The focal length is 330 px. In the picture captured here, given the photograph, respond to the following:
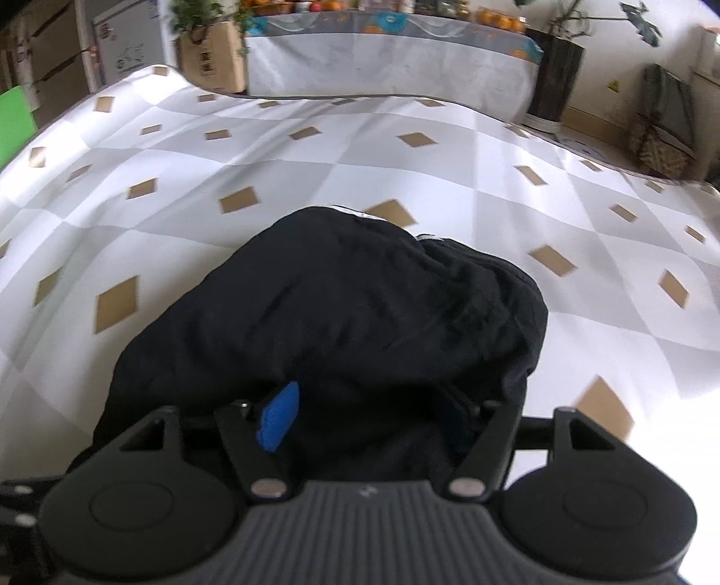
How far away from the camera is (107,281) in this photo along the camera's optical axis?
21.8 cm

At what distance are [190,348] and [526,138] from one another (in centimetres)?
63.1

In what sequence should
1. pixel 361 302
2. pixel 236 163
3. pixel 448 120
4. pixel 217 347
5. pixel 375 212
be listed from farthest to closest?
pixel 448 120
pixel 236 163
pixel 375 212
pixel 361 302
pixel 217 347

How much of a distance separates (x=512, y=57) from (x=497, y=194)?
1116 mm

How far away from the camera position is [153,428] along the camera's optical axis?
0.074 metres

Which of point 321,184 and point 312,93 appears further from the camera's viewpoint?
point 312,93

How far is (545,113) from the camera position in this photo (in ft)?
3.699

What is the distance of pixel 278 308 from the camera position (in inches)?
6.09

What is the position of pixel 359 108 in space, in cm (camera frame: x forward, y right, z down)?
(52.1, -1.4, -35.9)

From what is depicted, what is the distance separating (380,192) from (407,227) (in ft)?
0.209

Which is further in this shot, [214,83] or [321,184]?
[214,83]

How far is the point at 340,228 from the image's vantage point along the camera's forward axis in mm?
191

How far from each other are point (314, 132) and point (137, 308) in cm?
37.7

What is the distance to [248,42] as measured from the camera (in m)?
1.040

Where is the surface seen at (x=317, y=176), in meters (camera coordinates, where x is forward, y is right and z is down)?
(0.365, -0.058, -0.155)

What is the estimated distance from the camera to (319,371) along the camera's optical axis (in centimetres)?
14.3

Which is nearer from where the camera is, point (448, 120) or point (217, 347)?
point (217, 347)

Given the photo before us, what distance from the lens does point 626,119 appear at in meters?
1.166

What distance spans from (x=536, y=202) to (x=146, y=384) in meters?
0.429

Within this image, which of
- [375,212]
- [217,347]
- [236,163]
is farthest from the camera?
[236,163]

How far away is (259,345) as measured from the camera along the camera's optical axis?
14.4 cm

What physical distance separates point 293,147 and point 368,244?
322 millimetres

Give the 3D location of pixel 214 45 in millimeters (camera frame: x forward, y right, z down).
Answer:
(975, -648, -1124)
